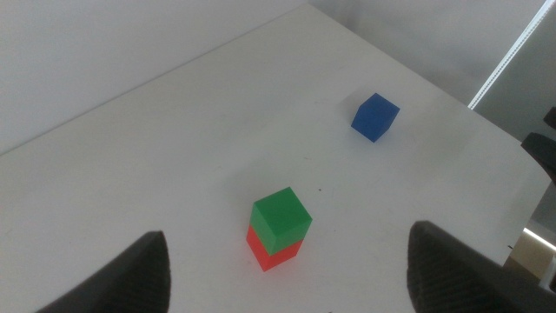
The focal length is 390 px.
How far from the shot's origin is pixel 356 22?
0.976 meters

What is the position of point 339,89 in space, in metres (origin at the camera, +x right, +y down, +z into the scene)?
(0.108, -0.129, 0.743)

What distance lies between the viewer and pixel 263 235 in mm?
439

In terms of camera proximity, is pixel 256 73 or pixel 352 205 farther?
pixel 256 73

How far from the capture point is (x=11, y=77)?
496 millimetres

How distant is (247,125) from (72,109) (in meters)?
0.263

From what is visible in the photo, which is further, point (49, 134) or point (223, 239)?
point (49, 134)

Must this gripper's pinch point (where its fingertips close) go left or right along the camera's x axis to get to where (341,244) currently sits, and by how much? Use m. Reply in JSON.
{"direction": "right", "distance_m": 0.077}

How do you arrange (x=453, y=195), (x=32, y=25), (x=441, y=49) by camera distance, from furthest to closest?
(x=441, y=49) > (x=453, y=195) > (x=32, y=25)

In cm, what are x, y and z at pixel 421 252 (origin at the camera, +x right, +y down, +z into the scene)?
(3.8, 2.6, 10.7)

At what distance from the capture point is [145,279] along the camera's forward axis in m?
0.099

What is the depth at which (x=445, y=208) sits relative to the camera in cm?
59.5

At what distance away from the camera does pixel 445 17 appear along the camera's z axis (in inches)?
33.02

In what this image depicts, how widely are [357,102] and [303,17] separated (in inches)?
10.92

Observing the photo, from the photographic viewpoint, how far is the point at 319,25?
2.856ft

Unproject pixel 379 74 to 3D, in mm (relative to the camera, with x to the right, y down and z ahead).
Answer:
(194, -169, 790)

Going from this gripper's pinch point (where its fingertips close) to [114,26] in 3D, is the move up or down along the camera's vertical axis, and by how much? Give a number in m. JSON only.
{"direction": "up", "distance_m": 0.211}

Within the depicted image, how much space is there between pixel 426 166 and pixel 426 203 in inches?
2.99

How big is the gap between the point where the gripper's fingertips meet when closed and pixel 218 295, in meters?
0.387

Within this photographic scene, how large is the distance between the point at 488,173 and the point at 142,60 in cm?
58.8

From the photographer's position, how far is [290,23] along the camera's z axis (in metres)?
0.859

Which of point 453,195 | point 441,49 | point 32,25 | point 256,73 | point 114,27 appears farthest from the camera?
point 441,49

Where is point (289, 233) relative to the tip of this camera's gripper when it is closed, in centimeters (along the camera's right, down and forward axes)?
(0.4, 5.2, 30.1)

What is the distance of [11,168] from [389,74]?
66.7 centimetres

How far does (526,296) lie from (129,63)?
0.623m

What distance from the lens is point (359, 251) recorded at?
0.531m

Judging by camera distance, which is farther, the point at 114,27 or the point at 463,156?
the point at 463,156
